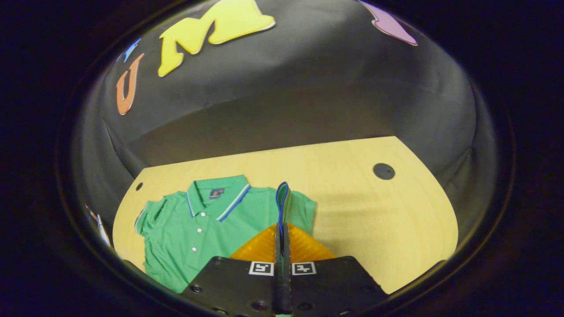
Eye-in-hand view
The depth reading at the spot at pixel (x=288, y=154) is 37 centimeters.
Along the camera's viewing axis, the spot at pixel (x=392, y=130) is 31 centimeters out.
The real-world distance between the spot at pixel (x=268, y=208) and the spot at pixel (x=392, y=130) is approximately 41 centimeters.
